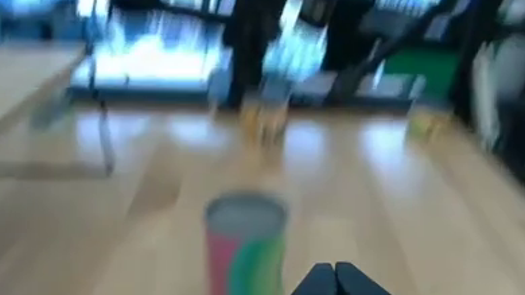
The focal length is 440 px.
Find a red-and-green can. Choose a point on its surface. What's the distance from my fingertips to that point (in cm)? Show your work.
Where the fingertips would meet: pixel (329, 281), depth ≈ 11.0 cm
Red-and-green can: pixel (247, 255), depth ≈ 31.2 cm
Ahead = object depth − fingertip depth = 31.2 − 11.0 = 20.2 cm
Right of the fingertips ≈ -4.0 cm
Down from the fingertips ≈ 1.6 cm
Total distance = √(ahead² + right² + down²) = √(20.2² + (-4.0)² + 1.6²) = 20.7 cm
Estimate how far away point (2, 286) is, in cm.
36.2
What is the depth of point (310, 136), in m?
0.648
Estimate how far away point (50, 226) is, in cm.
43.4
